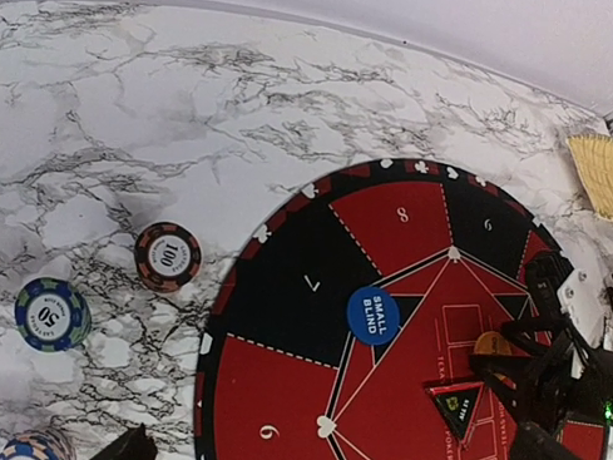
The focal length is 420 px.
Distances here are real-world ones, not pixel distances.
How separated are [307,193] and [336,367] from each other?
0.476 feet

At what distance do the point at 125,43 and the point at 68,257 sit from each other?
8.31 inches

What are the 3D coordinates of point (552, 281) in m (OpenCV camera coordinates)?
(0.172, 0.036, 0.262)

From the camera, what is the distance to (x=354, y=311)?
329 millimetres

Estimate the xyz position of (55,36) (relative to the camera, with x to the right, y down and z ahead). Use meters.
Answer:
(-0.240, -0.182, 0.327)

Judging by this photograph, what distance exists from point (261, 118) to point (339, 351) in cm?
21.3

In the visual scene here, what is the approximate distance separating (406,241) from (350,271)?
2.66 inches

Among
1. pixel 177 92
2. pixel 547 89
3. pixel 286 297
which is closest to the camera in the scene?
pixel 286 297

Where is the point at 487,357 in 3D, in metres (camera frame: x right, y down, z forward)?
(0.155, 0.110, 0.331)

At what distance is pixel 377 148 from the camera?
409 millimetres

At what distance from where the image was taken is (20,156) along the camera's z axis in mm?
281

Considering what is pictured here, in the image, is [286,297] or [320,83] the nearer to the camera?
[286,297]

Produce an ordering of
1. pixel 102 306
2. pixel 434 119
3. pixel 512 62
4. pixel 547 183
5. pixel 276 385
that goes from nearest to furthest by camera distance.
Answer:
pixel 102 306
pixel 276 385
pixel 434 119
pixel 547 183
pixel 512 62

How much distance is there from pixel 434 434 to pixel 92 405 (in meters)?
0.27

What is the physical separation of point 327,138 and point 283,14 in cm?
16.9

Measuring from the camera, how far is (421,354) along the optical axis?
0.34m

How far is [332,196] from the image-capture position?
1.197ft

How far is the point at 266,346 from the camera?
29.8 cm

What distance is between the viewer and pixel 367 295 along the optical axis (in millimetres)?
339

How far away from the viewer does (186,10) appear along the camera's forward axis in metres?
0.39

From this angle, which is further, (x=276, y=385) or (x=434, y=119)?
(x=434, y=119)

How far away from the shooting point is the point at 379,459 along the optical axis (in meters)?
0.29
